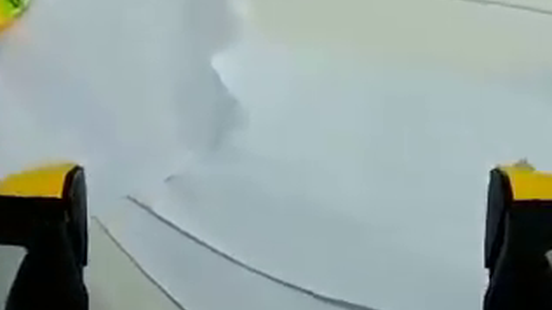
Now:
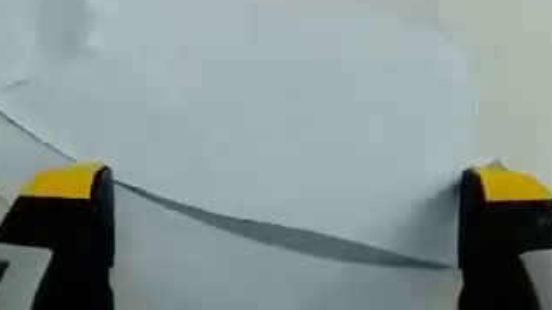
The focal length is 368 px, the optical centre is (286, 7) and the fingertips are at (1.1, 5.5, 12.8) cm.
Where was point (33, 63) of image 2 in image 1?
[183, 158]
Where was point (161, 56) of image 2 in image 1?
[310, 150]
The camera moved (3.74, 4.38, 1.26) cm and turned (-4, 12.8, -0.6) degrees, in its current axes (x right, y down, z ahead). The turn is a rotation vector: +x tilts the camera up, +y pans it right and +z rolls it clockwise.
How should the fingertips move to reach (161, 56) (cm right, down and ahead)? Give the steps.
In image 1: (310, 150)
Lens distortion: too large to triangulate
Depth by eye ≈ 19.9 cm
Right of the camera ≈ -7.1 cm
Down from the camera ≈ 2.8 cm
From the fingertips = (right, down, depth) - fingertips = (-7.1, 2.8, 19.9) - (1.1, 5.5, 12.8) = (-8.2, -2.7, 7.1) cm
Would the fingertips close on that exact spot? no
